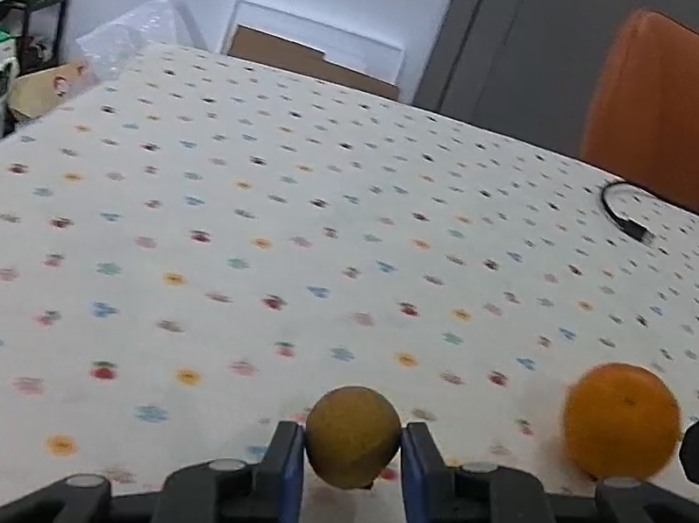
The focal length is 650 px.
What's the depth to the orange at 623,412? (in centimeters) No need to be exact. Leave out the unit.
20
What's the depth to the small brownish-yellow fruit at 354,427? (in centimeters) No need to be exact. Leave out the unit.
14
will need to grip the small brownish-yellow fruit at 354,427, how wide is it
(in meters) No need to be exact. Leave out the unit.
0.02
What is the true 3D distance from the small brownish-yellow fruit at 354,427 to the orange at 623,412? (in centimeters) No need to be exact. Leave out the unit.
10
